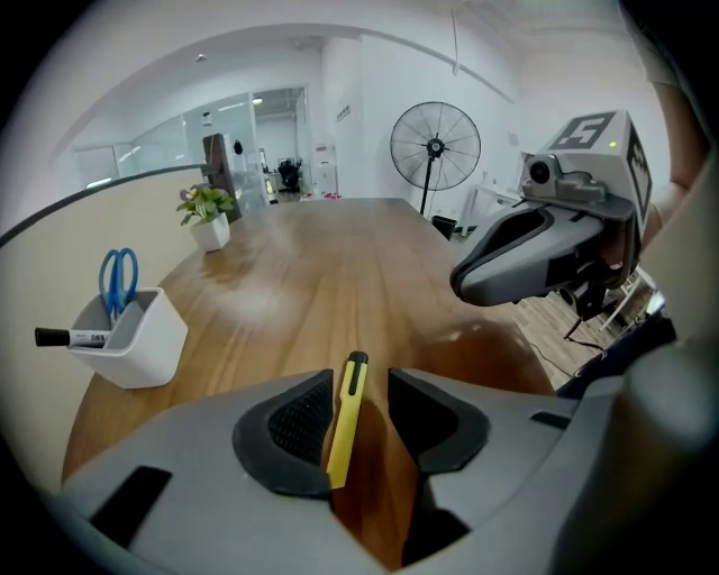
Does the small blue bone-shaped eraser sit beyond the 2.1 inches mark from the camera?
There isn't a small blue bone-shaped eraser in this view.
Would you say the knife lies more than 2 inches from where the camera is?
Yes
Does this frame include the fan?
Yes
